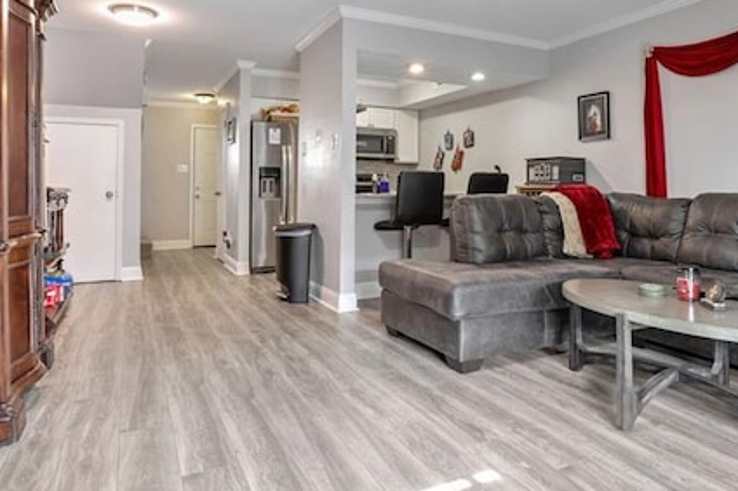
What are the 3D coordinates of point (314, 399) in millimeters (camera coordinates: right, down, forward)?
(-263, 754, 2659)

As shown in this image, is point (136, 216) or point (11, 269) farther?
point (136, 216)

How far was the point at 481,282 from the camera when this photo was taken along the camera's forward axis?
2965mm

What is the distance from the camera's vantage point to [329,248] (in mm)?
4706

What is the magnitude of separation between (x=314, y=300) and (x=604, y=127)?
3202mm

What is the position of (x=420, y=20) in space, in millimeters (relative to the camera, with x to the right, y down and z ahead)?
(474, -2057, 4608)

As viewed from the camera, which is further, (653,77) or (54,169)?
(54,169)

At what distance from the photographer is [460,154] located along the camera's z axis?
22.6 feet

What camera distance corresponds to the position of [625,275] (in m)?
3.30

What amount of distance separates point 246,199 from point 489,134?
3.14m

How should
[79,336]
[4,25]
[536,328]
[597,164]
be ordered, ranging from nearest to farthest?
1. [4,25]
2. [536,328]
3. [79,336]
4. [597,164]

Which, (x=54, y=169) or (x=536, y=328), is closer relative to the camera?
(x=536, y=328)

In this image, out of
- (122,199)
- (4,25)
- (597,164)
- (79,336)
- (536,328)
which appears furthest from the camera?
(122,199)

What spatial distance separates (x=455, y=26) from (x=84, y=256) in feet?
15.1

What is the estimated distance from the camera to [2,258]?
2.21 meters

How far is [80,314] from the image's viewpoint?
448cm

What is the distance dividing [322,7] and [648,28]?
112 inches

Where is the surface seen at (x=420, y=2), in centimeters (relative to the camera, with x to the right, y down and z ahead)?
(43, -201, 417)

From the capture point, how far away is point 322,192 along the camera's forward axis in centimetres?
486

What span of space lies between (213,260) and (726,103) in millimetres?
6548

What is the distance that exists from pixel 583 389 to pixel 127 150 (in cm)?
523

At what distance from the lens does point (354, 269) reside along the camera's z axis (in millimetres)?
4737

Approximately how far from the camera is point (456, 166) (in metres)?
6.97
